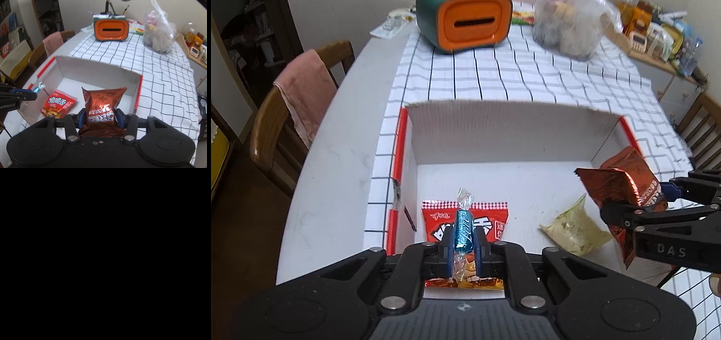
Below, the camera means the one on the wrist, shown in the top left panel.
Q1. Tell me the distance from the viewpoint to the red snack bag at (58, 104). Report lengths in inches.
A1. approximately 10.5 in

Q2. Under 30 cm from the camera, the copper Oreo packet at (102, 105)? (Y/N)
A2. Y

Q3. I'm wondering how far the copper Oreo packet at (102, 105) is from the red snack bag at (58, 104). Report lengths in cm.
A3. approximately 19.2 cm

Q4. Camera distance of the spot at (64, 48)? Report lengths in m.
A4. approximately 0.503 m

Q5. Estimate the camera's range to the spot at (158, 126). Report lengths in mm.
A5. approximately 72 mm

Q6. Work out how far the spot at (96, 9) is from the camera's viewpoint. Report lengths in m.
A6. approximately 0.700 m

